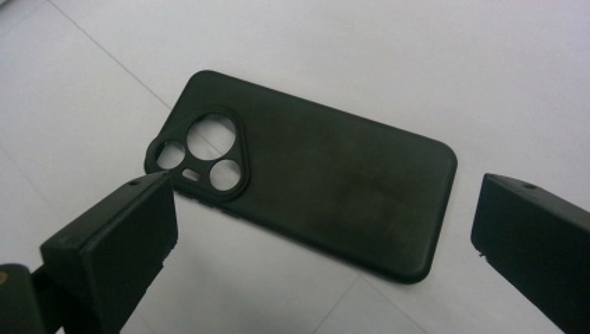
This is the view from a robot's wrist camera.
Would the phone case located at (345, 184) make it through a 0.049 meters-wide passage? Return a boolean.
False
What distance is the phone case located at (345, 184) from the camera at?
Roughly 16.1 centimeters from the viewpoint.
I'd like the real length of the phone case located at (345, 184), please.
16.3 centimeters end to end.
